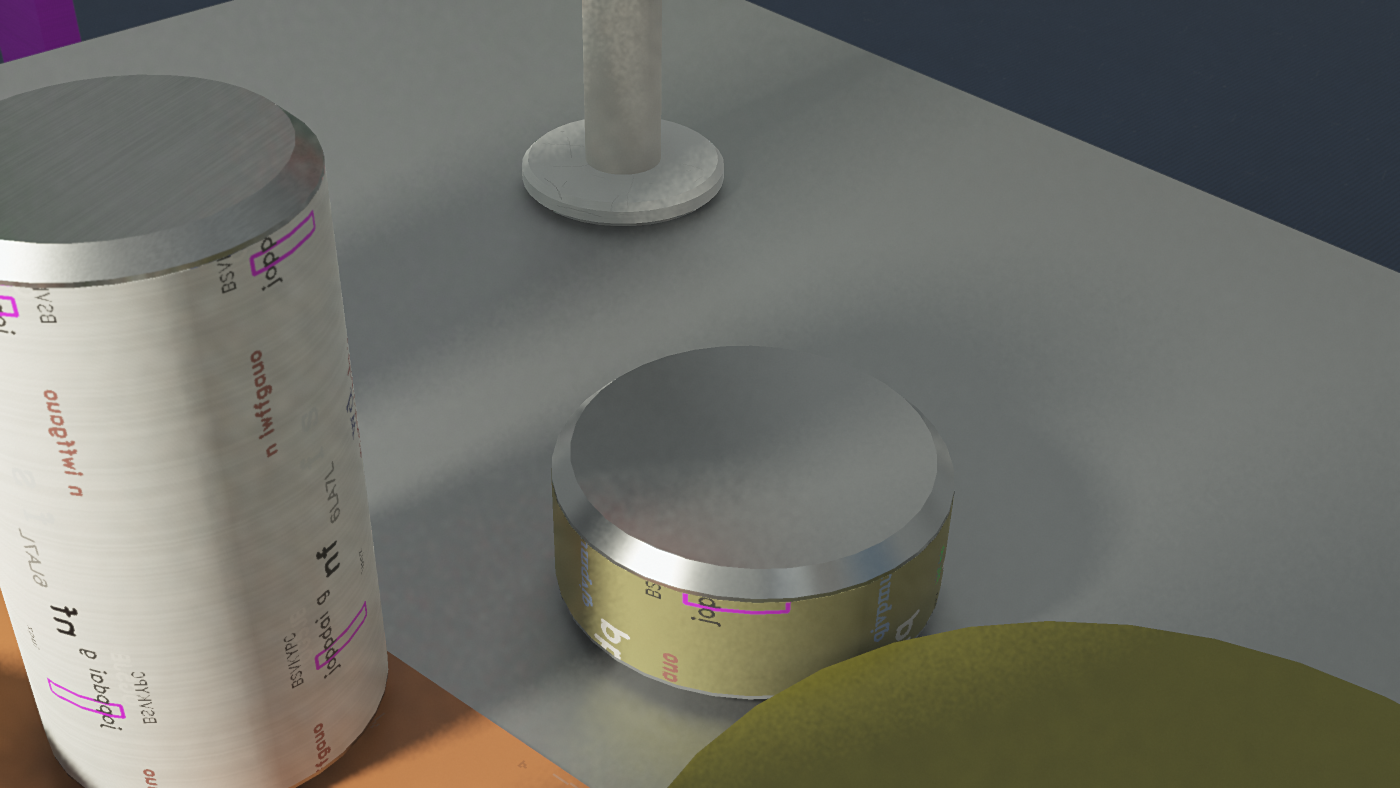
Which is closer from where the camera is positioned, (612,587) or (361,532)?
(361,532)

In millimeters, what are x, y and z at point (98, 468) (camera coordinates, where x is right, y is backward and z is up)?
(-93, -249, -11)

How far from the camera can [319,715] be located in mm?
297

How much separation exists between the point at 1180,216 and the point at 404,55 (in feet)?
0.911

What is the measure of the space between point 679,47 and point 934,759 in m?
0.356

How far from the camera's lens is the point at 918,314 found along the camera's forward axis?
17.64 inches

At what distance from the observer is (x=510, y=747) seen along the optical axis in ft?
1.035

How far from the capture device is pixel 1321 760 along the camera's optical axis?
0.302m

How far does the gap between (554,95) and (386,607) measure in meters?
0.259

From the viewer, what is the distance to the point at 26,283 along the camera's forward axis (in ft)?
0.752

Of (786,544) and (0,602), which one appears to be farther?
(0,602)

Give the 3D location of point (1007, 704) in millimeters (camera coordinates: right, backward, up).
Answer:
(59, -312, -60)

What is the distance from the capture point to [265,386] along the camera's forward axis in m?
0.254

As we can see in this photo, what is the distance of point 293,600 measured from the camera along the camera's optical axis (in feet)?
0.915

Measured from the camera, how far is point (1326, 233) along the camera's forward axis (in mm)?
2356

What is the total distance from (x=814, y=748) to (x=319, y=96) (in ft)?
1.117

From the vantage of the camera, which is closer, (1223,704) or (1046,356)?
(1223,704)
